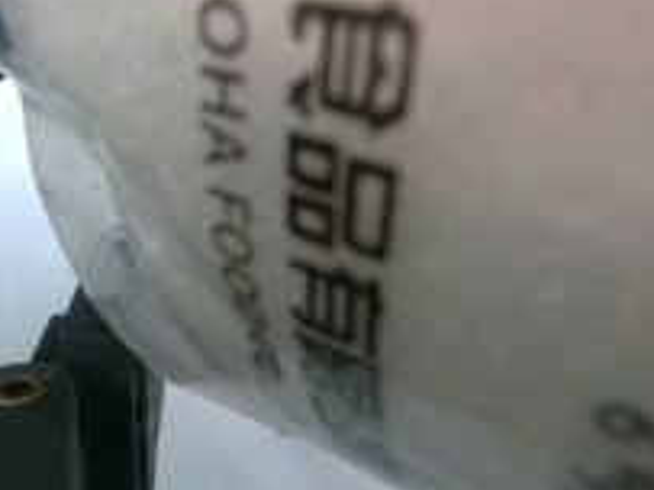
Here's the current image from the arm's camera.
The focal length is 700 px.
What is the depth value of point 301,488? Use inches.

7.1 in

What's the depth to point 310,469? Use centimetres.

18.2 cm

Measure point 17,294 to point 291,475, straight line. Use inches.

4.6 in

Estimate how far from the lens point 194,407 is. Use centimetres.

19.7 cm

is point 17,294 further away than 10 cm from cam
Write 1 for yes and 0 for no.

1

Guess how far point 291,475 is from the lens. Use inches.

7.2 in

